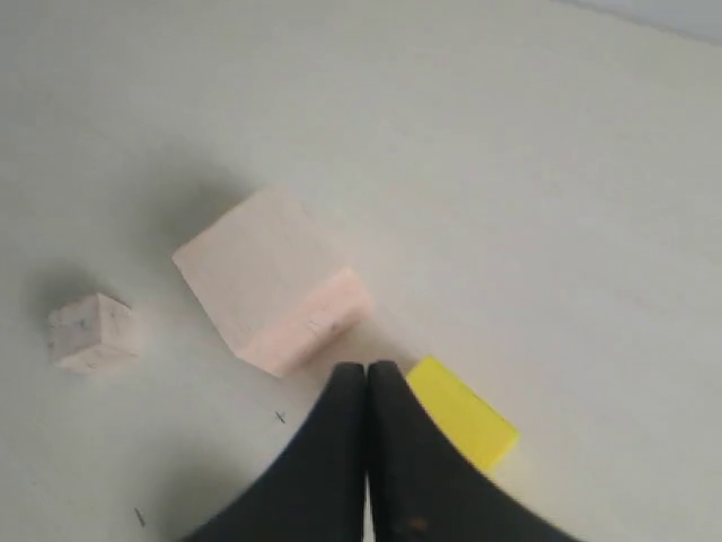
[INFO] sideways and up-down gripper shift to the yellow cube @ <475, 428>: 5.6 centimetres right, 10.4 centimetres down
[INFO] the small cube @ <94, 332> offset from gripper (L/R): 17.6 centimetres left
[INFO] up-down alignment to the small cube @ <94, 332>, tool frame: 10.9 centimetres down
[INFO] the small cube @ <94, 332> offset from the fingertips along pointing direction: 23.2 centimetres
